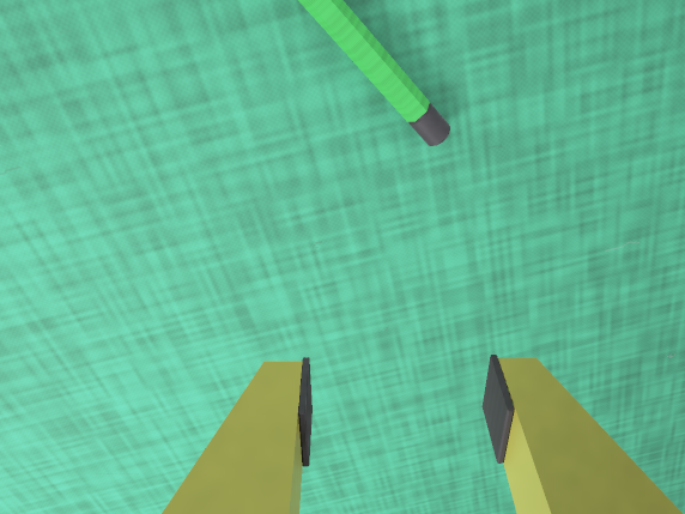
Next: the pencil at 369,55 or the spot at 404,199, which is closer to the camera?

pencil at 369,55

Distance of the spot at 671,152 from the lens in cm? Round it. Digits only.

23

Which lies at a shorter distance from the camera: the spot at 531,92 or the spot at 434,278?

spot at 531,92

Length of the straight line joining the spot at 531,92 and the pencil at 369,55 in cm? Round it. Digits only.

6

